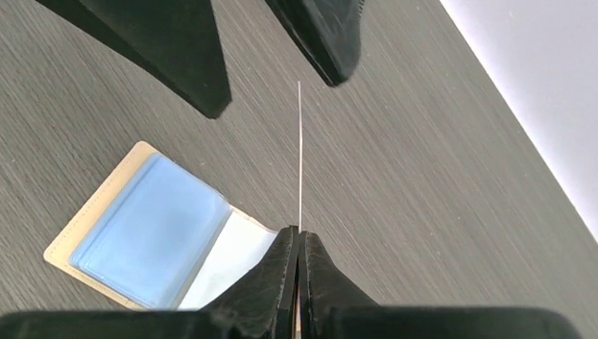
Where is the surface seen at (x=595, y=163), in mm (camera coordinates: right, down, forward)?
(454, -9, 624)

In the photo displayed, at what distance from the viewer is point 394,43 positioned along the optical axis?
54.6 cm

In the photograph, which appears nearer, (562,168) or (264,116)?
(264,116)

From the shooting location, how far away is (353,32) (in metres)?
0.11

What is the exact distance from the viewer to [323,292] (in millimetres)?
87

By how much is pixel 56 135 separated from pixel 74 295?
108 mm

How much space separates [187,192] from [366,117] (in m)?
0.23

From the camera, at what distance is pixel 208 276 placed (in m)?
0.29

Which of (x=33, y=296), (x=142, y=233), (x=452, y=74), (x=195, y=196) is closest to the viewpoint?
(x=33, y=296)

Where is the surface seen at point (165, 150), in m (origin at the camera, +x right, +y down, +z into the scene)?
(-0.103, -0.015, 0.323)

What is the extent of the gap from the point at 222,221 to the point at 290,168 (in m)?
0.09

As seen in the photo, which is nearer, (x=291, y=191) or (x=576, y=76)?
(x=291, y=191)

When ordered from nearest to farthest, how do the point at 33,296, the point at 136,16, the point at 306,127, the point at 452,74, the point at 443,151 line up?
1. the point at 136,16
2. the point at 33,296
3. the point at 306,127
4. the point at 443,151
5. the point at 452,74

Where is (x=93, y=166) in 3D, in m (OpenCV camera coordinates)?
(-0.142, -0.002, 0.289)

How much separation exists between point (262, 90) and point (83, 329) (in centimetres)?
37.5

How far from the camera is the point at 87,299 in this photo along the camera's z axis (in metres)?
0.26

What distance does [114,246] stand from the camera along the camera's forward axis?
0.27 m

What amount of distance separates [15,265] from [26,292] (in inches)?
0.68

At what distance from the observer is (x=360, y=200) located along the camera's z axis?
0.41m

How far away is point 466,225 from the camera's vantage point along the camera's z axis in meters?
0.48

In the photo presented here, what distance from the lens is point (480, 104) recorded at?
23.90 inches

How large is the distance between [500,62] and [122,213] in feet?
2.00

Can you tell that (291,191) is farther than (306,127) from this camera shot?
No
